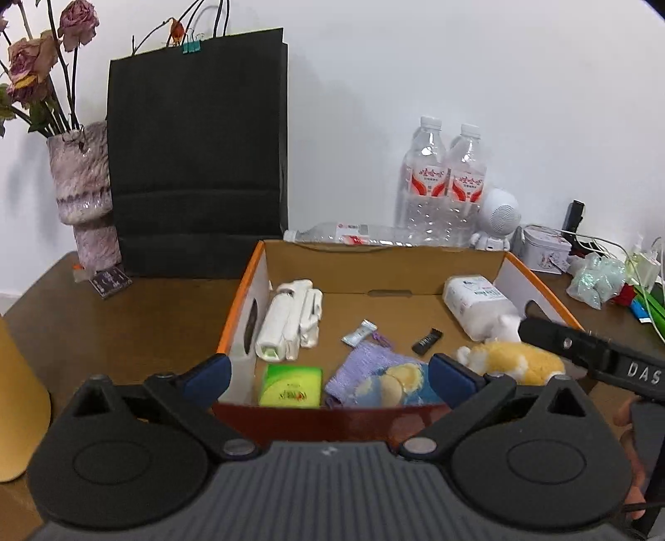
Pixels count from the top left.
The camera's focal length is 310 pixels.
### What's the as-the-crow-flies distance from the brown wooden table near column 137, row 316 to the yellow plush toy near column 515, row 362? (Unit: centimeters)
Somewhere around 40.9 centimeters.

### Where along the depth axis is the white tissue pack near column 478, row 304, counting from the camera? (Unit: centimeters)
About 31.6 centimeters.

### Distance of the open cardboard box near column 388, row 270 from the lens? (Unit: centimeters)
Roughly 38.2 centimeters from the viewpoint.

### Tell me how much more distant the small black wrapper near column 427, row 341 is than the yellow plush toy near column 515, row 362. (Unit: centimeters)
Roughly 10.5 centimeters farther from the camera.

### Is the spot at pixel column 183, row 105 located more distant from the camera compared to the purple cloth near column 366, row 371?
Yep.

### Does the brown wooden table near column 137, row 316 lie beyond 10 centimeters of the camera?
Yep.

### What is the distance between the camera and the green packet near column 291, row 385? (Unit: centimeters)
Estimated at 24.0 centimeters.

